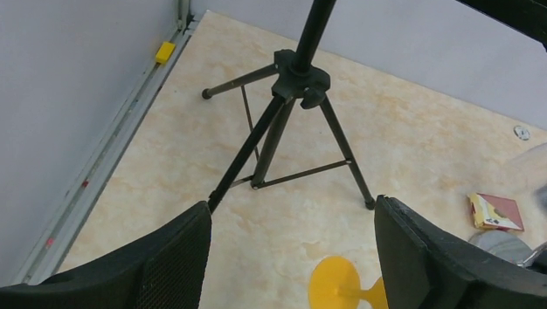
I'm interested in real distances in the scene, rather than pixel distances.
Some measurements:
> How far from the point at [211, 175] is the point at [59, 54]?
Best guess: 26.6 cm.
> What's the camera's distance to the point at [59, 54]?
Close to 45.1 cm.
> distance camera the point at [455, 45]
The camera is 75.4 cm from the point at [455, 45].
> For this image, determine the depth of the point at [180, 4].
79.8 cm, roughly.
> the depth at the point at [502, 241]?
Around 63.7 cm.
> distance camera the point at [211, 175]
61.4 cm or so.
> The point at [502, 241] and the point at [283, 119]: distance?
I get 47.6 cm.
